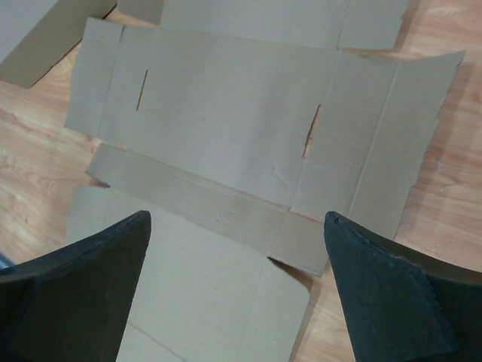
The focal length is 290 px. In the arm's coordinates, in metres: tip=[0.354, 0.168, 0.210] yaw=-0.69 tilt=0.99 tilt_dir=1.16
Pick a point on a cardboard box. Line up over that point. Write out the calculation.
Cardboard box: pixel (330, 24)
Going straight down, the gripper lands at: (301, 207)
Error right in the picture ≈ 0.036 m
Error up in the picture ≈ 0.202 m
Picture right, in the arm's axes = (cos(yaw), sin(yaw)) = (cos(-0.69), sin(-0.69)) = (0.771, -0.637)
Picture up, in the arm's axes = (-sin(yaw), cos(yaw)) = (0.637, 0.771)
Move = error right × picture right + error up × picture up = 0.036 × (0.771, -0.637) + 0.202 × (0.637, 0.771) = (0.156, 0.133) m
New position = tip + move = (0.354, 0.168) + (0.156, 0.133) = (0.510, 0.301) m
Length of the move = √(0.156² + 0.133²) = 0.205 m
Lined up before the move (within 0.02 m)? 0.205 ≥ 0.02, so no
